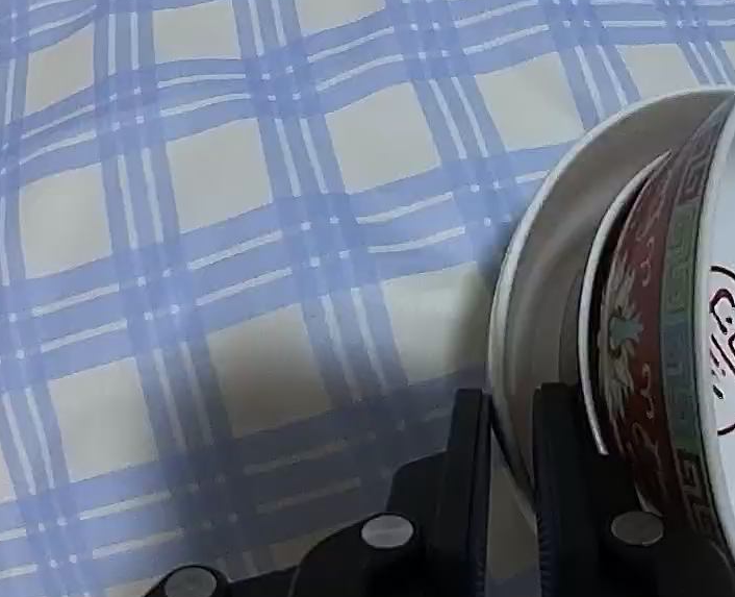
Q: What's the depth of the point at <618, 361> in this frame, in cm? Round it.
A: 10cm
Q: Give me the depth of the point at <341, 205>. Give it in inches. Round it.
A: 7in
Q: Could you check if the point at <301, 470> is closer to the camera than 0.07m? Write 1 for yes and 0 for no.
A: 0
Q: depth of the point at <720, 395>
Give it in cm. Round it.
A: 14cm
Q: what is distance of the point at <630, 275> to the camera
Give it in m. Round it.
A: 0.10m
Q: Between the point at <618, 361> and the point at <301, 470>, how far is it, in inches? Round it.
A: 4in
